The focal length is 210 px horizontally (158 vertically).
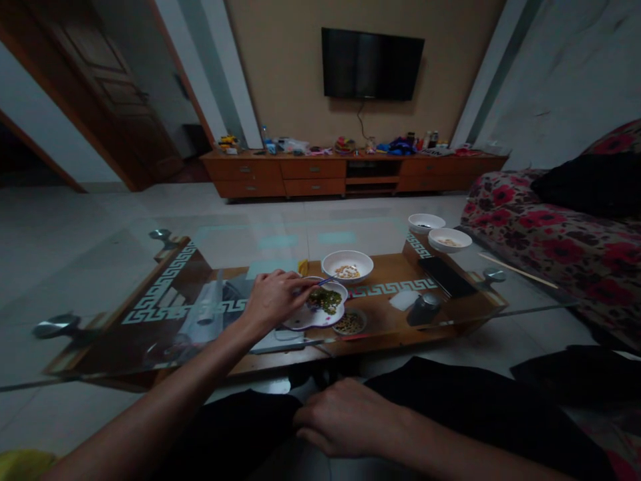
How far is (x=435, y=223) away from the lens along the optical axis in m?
0.642

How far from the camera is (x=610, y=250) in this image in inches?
23.47

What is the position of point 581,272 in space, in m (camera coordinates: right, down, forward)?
(1.039, 0.173, 0.669)

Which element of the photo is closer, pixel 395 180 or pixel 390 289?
pixel 390 289

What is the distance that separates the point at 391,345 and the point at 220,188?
1800 millimetres

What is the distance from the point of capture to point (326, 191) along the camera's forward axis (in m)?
1.906

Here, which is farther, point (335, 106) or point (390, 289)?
point (335, 106)

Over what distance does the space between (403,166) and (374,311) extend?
1.629m

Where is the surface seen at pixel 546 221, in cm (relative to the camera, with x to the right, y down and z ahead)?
(98.8, -11.1, 76.2)

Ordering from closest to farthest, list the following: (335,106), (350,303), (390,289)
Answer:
(390,289), (350,303), (335,106)

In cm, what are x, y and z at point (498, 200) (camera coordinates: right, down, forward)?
(95.4, -28.8, 97.3)

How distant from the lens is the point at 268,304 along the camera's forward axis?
33.8 cm

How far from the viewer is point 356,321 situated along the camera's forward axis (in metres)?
0.697

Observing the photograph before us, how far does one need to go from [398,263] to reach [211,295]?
0.800m

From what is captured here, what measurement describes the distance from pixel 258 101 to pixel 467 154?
74.57 inches

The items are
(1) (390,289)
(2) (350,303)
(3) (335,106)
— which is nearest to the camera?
(1) (390,289)

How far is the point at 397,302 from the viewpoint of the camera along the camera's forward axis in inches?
29.84

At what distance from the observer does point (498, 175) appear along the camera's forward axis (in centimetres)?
99.8

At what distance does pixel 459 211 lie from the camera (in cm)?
211.8

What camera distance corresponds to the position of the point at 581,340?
67.5 centimetres

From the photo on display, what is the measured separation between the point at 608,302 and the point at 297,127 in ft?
7.819

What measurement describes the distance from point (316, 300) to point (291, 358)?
37.1 cm
